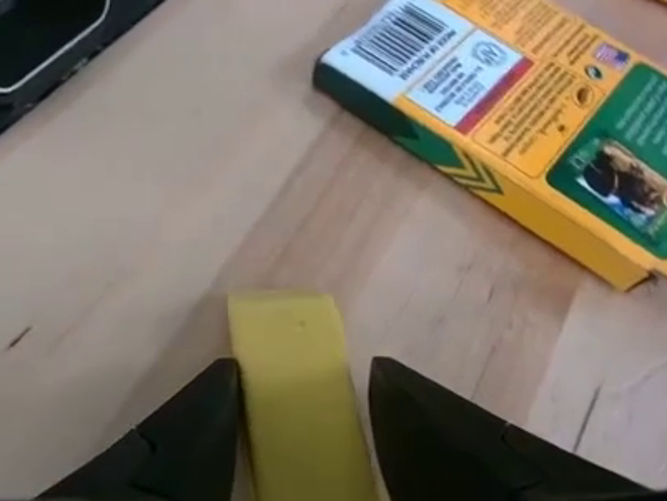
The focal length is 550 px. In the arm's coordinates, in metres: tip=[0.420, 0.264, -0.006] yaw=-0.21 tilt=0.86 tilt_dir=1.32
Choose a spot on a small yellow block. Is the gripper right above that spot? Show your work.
Small yellow block: pixel (306, 436)
Spot straight below the gripper: (314, 386)
Offset right in the image ~ -0.003 m
Offset up in the image ~ -0.011 m
Image right, in the arm's axes = (cos(yaw), sin(yaw)) = (cos(-0.21), sin(-0.21)) = (0.978, -0.208)
Image up, in the arm's axes = (-sin(yaw), cos(yaw)) = (0.208, 0.978)
Move = offset right * image right + offset up * image up = -0.003 * (0.978, -0.208) + (-0.011) * (0.208, 0.978) = (-0.005, -0.010) m
Target = tip + move = (0.420, 0.264) + (-0.005, -0.010) = (0.415, 0.254) m
Length of the move = sqrt((-0.005)**2 + (-0.010)**2) = 0.011 m
Lined up (within 0.02 m)? 0.011 < 0.02, so yes
